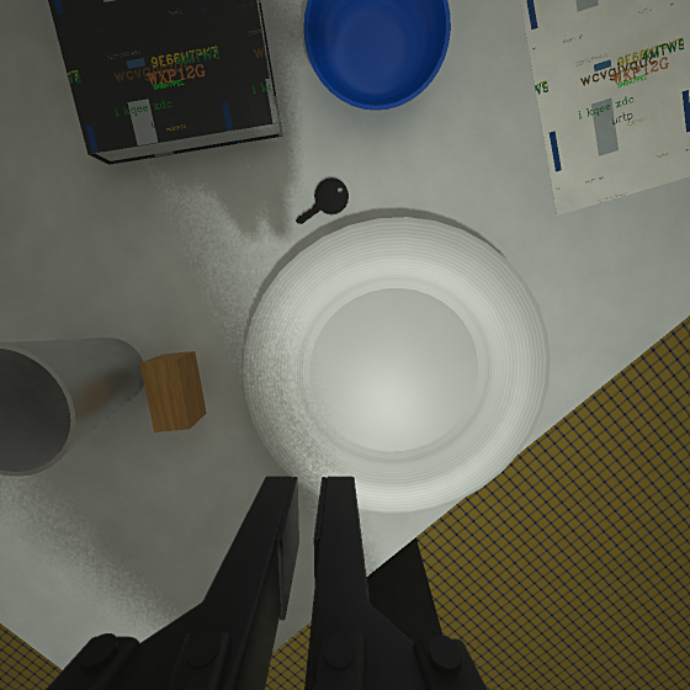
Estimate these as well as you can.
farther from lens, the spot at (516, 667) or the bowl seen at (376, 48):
The spot at (516, 667).
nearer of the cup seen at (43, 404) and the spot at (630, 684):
The cup seen at (43, 404).
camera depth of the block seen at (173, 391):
11 in.
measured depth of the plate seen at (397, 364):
12 in.
